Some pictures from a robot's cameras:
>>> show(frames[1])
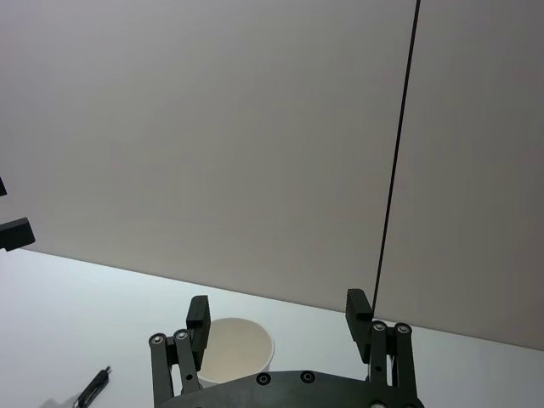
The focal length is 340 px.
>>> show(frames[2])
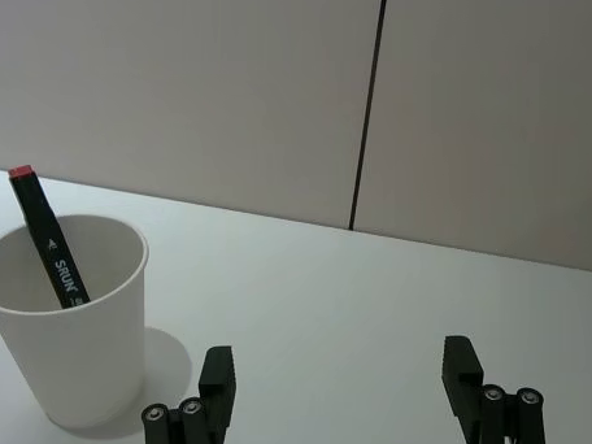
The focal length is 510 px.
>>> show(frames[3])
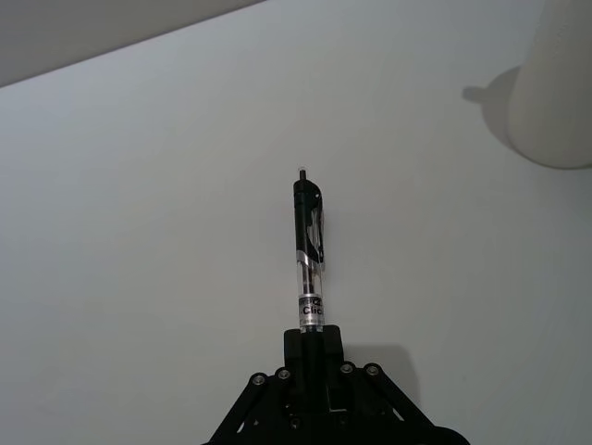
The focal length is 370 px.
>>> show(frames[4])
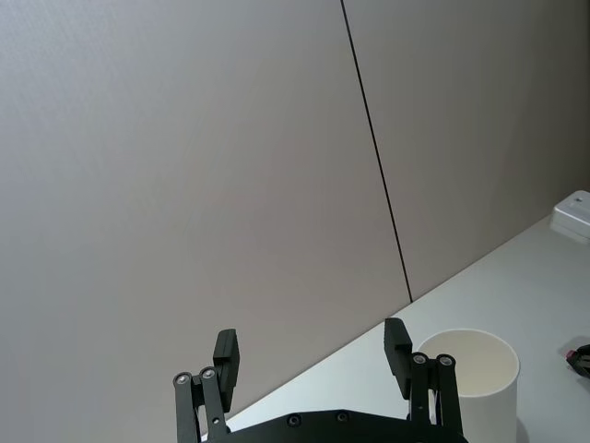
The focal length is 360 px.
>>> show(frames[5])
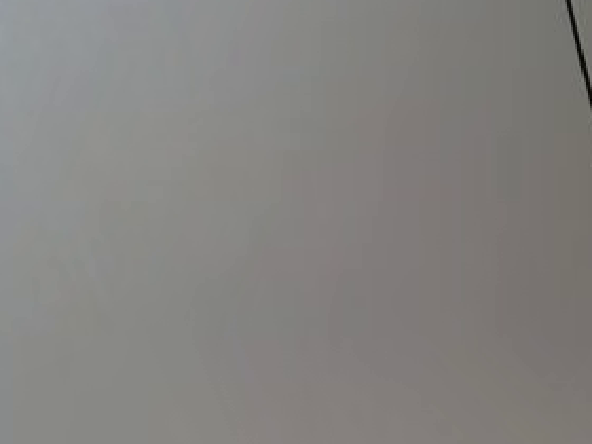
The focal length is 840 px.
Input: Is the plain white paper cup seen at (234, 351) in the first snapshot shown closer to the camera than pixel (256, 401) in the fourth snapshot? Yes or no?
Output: yes
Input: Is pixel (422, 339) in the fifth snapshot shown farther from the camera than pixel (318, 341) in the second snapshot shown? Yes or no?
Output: yes
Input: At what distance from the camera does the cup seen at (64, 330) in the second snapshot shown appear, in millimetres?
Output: around 263 millimetres
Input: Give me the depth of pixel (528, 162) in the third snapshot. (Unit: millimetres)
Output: around 219 millimetres
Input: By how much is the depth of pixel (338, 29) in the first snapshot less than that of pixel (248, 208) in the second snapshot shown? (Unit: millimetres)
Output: 125 millimetres
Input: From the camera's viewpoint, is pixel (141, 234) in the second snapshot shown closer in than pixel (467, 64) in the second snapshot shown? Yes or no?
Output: yes
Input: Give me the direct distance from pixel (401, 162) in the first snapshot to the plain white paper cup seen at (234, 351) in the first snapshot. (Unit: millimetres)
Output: around 320 millimetres
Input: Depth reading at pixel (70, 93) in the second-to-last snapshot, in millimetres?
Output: around 364 millimetres
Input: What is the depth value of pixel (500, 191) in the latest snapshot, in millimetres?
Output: around 512 millimetres
